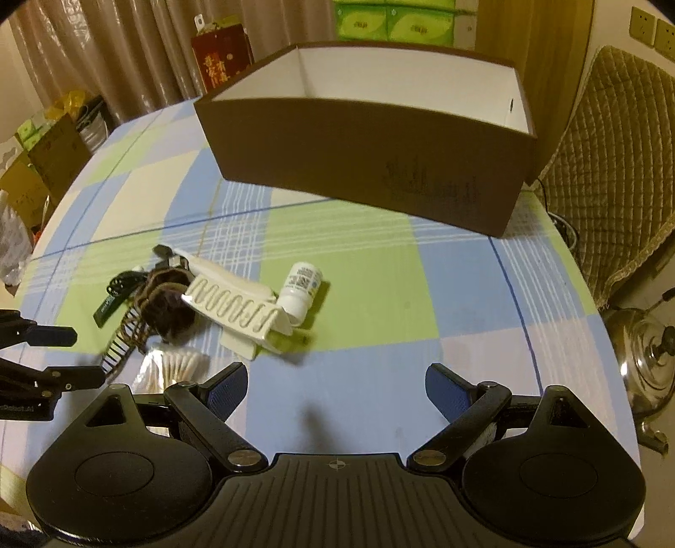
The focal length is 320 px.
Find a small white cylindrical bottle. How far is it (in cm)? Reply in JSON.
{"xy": [303, 291], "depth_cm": 24.2}
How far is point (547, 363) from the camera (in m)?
0.21
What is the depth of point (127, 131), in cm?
56.6
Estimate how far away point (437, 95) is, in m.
0.39
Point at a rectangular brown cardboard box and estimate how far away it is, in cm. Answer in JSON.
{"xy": [371, 139], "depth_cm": 24.6}
